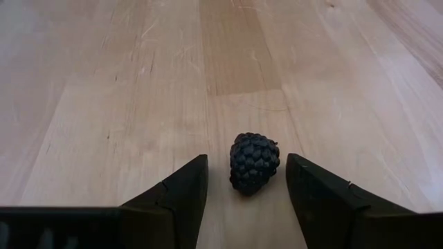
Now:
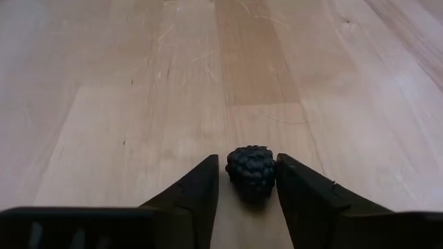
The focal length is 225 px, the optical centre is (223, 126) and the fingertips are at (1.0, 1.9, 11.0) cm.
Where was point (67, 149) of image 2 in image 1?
[53, 145]
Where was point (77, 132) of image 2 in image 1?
[62, 129]
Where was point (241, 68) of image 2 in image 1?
[224, 58]
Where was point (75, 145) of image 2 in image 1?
[60, 142]
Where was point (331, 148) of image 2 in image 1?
[312, 132]
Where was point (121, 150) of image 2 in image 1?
[105, 144]
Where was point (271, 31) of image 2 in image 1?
[255, 20]
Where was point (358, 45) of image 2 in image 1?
[343, 30]
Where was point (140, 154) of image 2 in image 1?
[124, 147]
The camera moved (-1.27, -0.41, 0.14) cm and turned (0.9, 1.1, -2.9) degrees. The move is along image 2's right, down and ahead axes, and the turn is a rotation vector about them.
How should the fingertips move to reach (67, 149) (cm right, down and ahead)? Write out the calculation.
Match in image 1: (53, 145)
Lens distortion: small
With the camera's turn undone = (53, 145) rotated by (-0.9, -1.1, 2.9) degrees = (45, 140)
Shift in x = 45 - 67 = -22 px
Pixels from centre = 45 - 223 = -178 px
Depth = (focal length * move right - pixels from centre * move ahead) / shift = (225 * (-1.27) - (-178) * 0.14) / (-22) = (-285.75 - (-24.92)) / (-22) = -260.83 / (-22) = 11.9 cm
Right of the camera: about -8.4 cm
Down from the camera: about 1.2 cm
From the fingertips = (right, down, depth) - fingertips = (-8.4, 1.2, 11.9) - (1.0, 1.9, 11.0) = (-9.4, -0.7, 0.9) cm
Would the fingertips close on that exact spot? no
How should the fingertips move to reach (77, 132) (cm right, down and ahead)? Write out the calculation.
Match in image 1: (62, 129)
Lens distortion: small
With the camera's turn undone = (62, 129) rotated by (-0.9, -1.1, 2.9) degrees = (55, 124)
Shift in x = 55 - 77 = -22 px
Pixels from centre = 55 - 223 = -168 px
Depth = (focal length * move right - pixels from centre * move ahead) / shift = (225 * (-1.27) - (-168) * 0.14) / (-22) = (-285.75 - (-23.52)) / (-22) = -262.23 / (-22) = 11.9 cm
Right of the camera = (x - centre x) * depth / focal length = (77 - 223) * 11.9 / 225 = -7.7 cm
Down from the camera = (y - centre y) * depth / focal length = (132 - 126) * 11.9 / 225 = 0.3 cm
From the fingertips = (right, down, depth) - fingertips = (-7.7, 0.3, 11.9) - (1.0, 1.9, 11.0) = (-8.7, -1.6, 0.9) cm
Would the fingertips close on that exact spot? no
